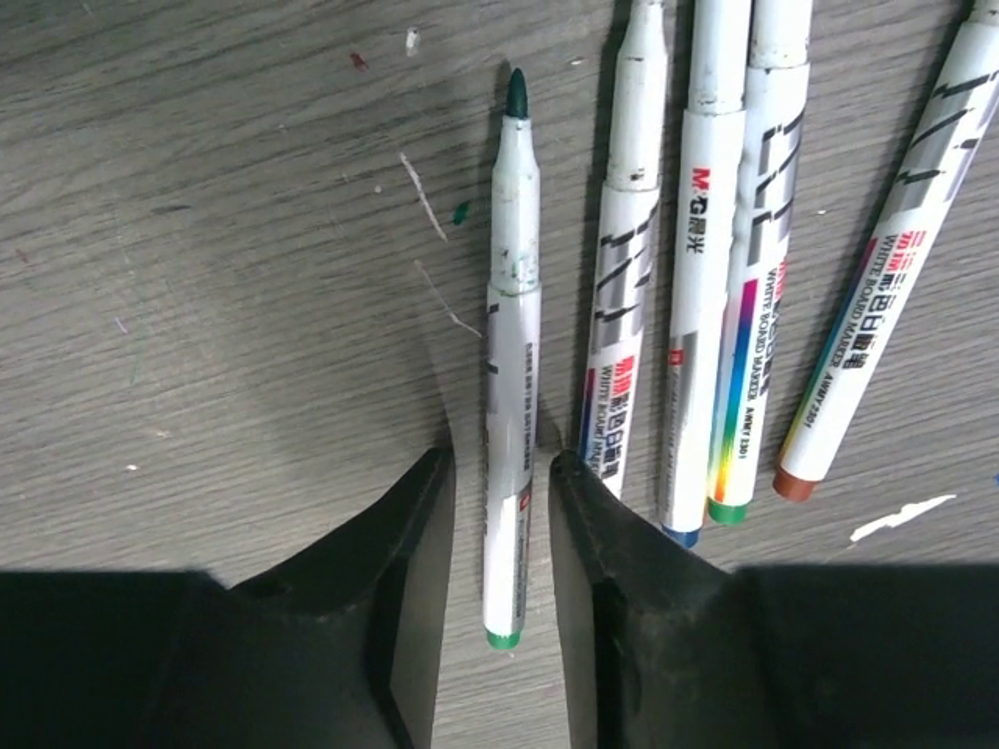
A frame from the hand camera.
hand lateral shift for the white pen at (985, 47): right: 3.1 inches
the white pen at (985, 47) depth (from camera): 4.2 inches
